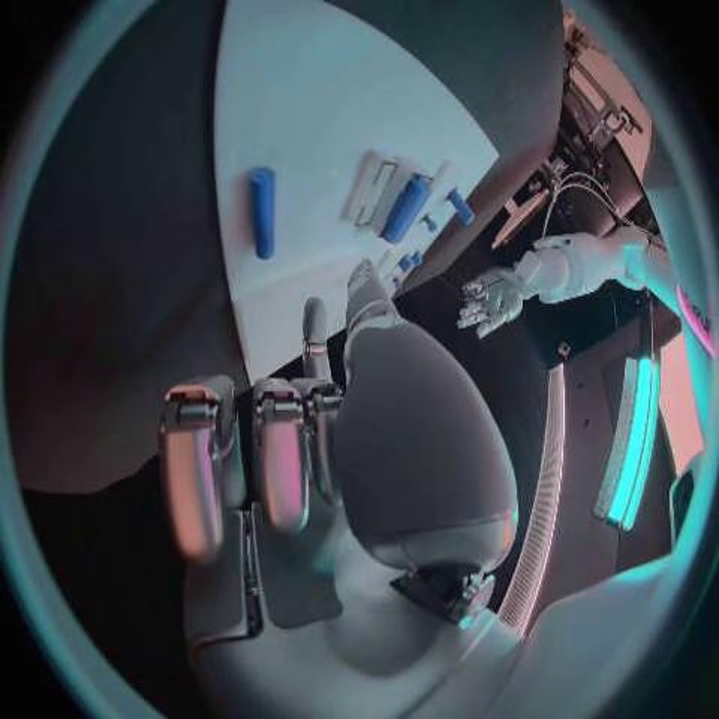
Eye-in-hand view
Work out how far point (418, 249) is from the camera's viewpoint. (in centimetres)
About 35.5 cm.
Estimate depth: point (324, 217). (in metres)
The depth is 0.156 m.
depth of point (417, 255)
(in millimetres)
Estimated at 350 mm.
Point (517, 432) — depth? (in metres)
Maybe 1.308 m.
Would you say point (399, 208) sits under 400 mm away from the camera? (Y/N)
Y.
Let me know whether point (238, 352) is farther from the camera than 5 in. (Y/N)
Y.
